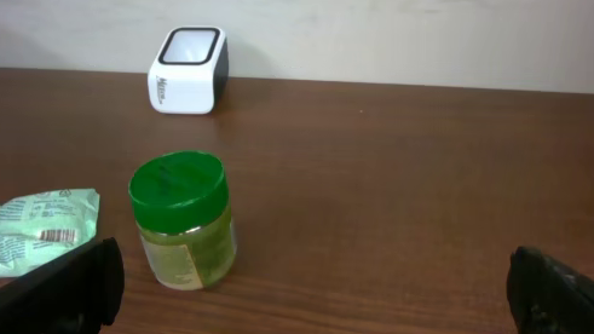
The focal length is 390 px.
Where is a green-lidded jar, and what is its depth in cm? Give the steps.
Position in the image: (178, 188)
Opposite edges: (170, 153), (200, 288)
Size in pixels = √((200 − 170)² + (288 − 153)²) = 138 px
Real size ≈ 10.1 cm
Distance = focal length × real size ÷ size in pixels = 390 × 10.1 ÷ 138 = 28.5 cm
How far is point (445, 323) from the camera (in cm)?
26.6
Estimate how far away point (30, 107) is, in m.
0.571
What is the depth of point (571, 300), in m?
0.072
